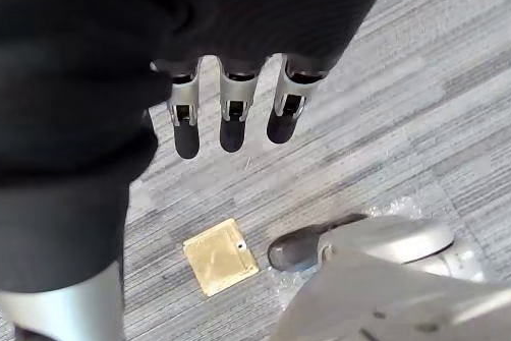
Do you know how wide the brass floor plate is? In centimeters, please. 11.3cm.
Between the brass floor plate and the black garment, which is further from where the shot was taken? The brass floor plate.
